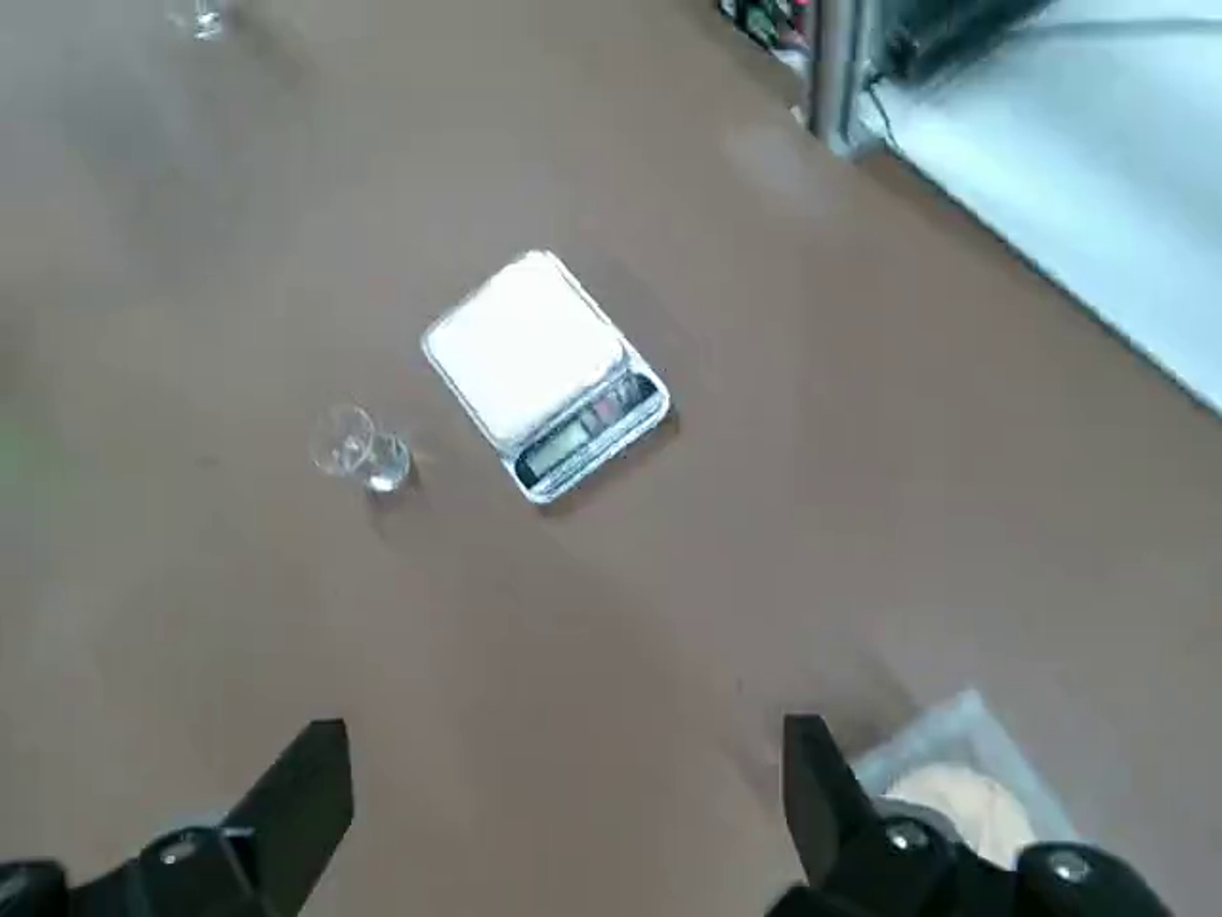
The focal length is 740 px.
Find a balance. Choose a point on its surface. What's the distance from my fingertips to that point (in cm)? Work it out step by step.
Where the fingertips would meet: at (572, 720), depth ≈ 15.6 cm
Balance: at (548, 381), depth ≈ 63.2 cm
Forward = object depth − fingertip depth = 63.2 − 15.6 = 47.6 cm
Right of the fingertips ≈ -4.6 cm
Down from the fingertips ≈ -12.3 cm
Distance = √(forward² + right² + down²) = √(47.6² + (-4.6)² + (-12.3)²) = 49.4 cm
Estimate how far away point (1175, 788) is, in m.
0.482
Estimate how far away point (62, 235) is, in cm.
86.3
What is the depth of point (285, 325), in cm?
75.2
